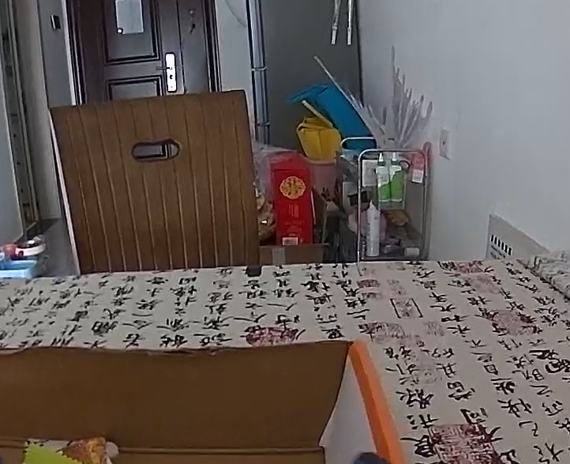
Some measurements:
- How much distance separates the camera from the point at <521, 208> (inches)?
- Approximately 53 inches.
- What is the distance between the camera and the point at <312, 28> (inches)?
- Approximately 113 inches.
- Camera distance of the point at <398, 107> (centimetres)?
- Approximately 233 centimetres.
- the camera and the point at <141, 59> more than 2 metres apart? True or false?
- True.
